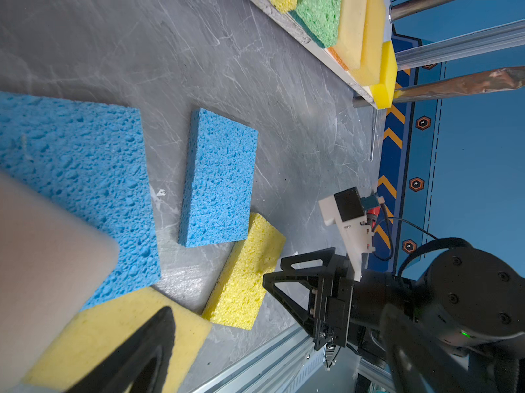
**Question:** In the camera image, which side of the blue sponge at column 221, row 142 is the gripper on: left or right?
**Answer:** right

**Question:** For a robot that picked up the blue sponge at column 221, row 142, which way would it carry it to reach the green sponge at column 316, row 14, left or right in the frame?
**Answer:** right

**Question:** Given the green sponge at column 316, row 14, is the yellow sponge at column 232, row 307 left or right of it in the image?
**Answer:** left

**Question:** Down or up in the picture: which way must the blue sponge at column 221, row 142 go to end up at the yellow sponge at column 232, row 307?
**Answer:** down

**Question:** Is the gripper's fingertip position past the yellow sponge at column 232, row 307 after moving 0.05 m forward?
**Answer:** nope

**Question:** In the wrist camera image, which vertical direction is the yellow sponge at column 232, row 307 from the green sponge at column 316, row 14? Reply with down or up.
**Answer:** down

